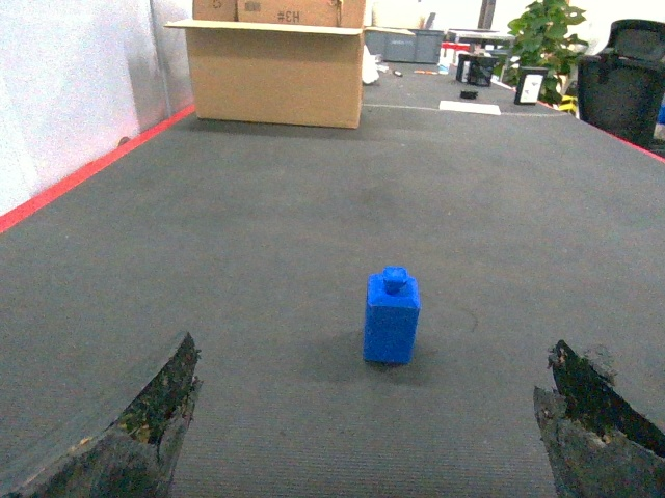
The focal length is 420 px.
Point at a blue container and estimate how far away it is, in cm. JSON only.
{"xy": [393, 300], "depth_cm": 36.8}
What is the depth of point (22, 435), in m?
0.323
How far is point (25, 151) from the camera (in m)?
0.687
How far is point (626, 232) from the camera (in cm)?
67.9
